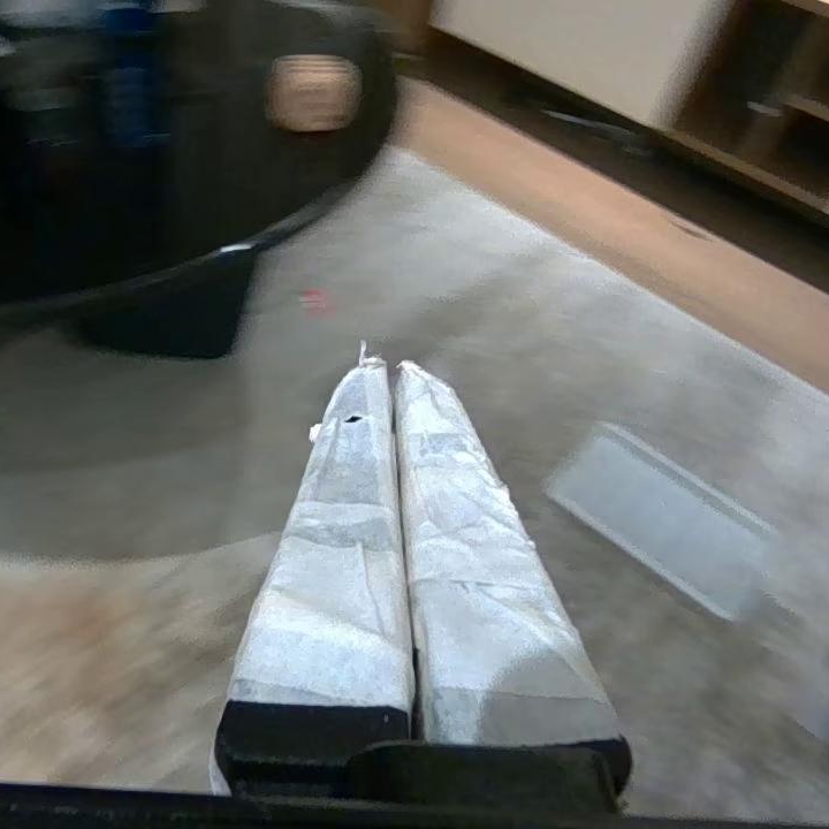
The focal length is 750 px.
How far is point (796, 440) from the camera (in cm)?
110.9
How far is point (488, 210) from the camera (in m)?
1.44
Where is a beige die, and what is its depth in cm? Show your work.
Pixel: (314, 78)
Opposite edges: (313, 54), (313, 131)
Apparent span = 131 − 54 = 77 px
True span ≈ 6.2 cm
Distance = focal length × true span ÷ apparent span = 750 × 6.2 ÷ 77 = 60.4 cm
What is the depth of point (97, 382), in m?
1.01
